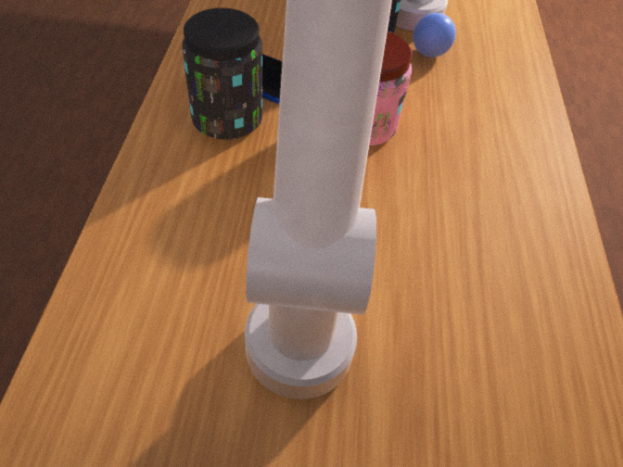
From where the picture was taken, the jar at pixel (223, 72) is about 55 cm away.
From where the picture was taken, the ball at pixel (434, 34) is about 72 cm away.
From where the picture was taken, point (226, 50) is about 54 cm away.
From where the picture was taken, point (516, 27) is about 83 cm away.
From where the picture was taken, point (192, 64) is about 56 cm away.
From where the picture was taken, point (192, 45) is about 54 cm away.
